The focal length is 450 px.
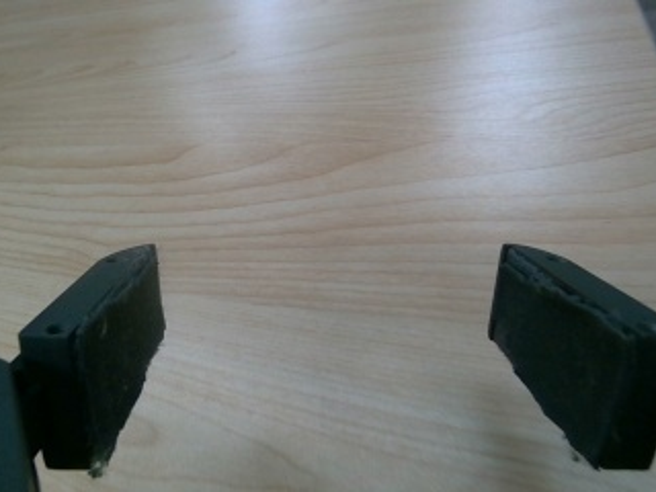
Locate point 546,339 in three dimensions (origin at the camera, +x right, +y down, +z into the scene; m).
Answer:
(0.037, 0.016, 0.080)

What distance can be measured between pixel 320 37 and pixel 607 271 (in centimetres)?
20.9

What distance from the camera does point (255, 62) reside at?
266 millimetres

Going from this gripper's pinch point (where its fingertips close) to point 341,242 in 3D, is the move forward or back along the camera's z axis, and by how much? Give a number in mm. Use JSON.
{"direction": "forward", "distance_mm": 48}

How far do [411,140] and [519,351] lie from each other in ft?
0.400

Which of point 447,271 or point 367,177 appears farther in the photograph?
point 367,177

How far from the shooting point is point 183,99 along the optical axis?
25.1 centimetres

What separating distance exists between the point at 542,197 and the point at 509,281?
0.267 ft

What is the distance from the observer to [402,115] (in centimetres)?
20.4

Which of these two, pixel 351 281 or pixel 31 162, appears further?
pixel 31 162

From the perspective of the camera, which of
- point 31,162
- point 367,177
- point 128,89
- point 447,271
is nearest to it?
point 447,271

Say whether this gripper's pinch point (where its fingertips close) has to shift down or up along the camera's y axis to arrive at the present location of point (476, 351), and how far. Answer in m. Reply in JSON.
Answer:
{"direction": "down", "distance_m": 0.023}

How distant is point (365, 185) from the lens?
178 mm

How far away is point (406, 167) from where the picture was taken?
7.14 inches

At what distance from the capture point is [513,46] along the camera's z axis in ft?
0.745

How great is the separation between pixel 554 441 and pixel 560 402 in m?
0.040

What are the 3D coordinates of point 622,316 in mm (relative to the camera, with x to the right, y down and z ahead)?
(42, 10, 67)

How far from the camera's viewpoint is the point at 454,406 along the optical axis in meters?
0.118

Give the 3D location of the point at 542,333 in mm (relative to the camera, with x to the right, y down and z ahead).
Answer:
(37, 15, 81)

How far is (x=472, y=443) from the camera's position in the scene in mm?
111

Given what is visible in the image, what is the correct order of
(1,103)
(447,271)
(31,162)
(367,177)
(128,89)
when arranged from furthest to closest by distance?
(1,103)
(128,89)
(31,162)
(367,177)
(447,271)

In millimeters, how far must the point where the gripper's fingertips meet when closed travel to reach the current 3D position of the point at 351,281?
37

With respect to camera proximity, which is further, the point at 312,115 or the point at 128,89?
the point at 128,89

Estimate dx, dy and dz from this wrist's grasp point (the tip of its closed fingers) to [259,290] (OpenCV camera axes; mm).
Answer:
(-23, 9, 39)

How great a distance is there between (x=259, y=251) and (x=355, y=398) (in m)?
0.066

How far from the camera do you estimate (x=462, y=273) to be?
5.66 inches

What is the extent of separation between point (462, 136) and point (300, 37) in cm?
14.2
